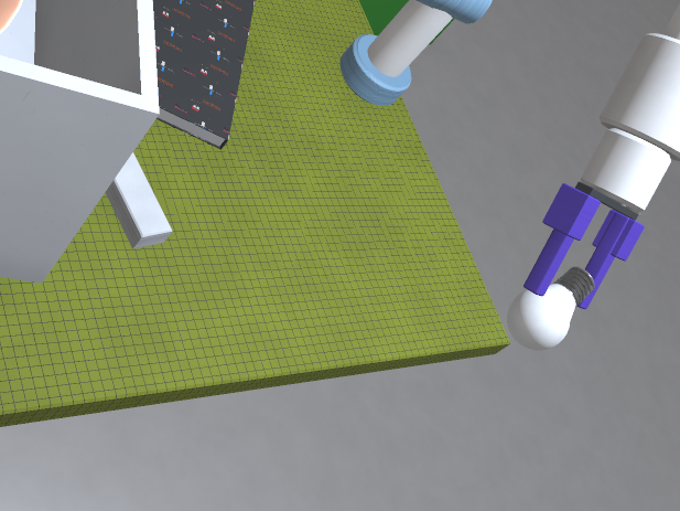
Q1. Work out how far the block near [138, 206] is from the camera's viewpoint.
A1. About 0.813 m.

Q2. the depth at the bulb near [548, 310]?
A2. About 0.731 m.

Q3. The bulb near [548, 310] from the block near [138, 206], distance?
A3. About 0.345 m.

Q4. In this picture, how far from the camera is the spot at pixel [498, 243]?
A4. About 2.257 m.

